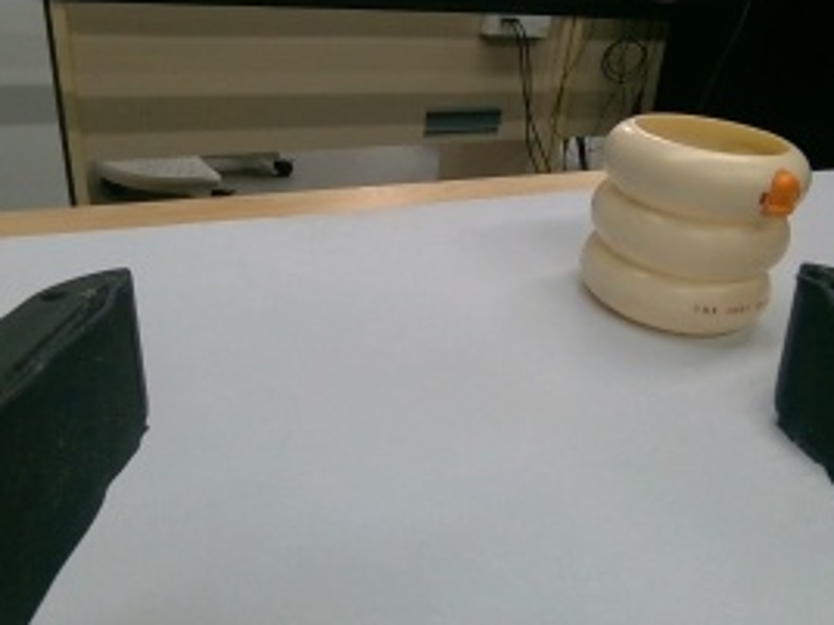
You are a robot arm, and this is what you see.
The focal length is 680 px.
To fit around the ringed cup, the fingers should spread 3.9 in.
